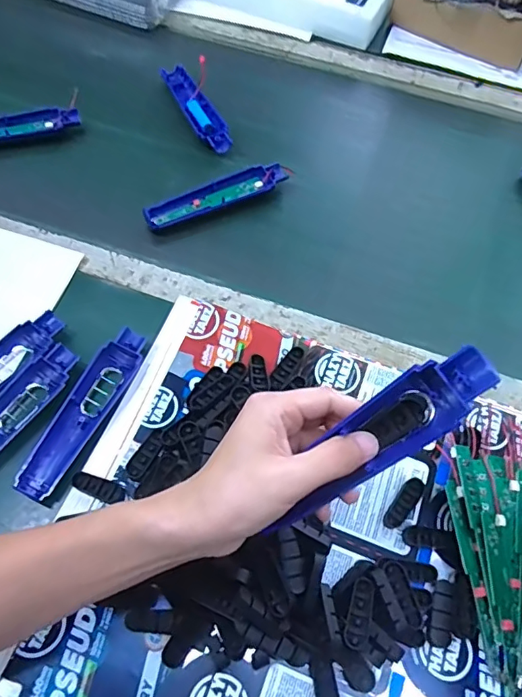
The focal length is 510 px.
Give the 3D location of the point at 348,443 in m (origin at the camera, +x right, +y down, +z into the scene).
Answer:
(0.052, 0.056, 0.300)

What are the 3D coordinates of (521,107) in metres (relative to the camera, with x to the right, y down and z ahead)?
(0.357, -0.329, 0.715)

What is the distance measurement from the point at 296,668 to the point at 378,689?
0.200 feet

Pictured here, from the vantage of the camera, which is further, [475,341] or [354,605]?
[475,341]

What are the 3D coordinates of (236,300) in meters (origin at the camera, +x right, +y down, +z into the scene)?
(-0.026, -0.050, 0.539)

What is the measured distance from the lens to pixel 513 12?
0.683m

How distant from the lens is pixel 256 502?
0.282 metres

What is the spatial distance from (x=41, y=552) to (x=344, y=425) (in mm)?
197

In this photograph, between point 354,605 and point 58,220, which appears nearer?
point 354,605

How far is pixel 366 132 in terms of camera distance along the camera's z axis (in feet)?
2.225

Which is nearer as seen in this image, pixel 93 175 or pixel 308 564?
pixel 308 564

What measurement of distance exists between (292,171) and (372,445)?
0.423 meters

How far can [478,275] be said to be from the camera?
1.929 ft

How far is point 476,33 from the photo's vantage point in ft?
2.357

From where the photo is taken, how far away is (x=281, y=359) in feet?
1.598

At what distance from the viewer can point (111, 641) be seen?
0.369 metres

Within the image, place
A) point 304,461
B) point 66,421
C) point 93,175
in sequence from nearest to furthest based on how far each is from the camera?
point 304,461 < point 66,421 < point 93,175

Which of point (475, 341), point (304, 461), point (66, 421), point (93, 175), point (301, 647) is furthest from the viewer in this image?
point (93, 175)

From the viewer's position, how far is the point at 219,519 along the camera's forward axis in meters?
0.282

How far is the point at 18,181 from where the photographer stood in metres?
0.682

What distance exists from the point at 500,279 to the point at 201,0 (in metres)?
0.602

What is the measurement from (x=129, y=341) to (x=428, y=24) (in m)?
0.629

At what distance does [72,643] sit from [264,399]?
23.9cm
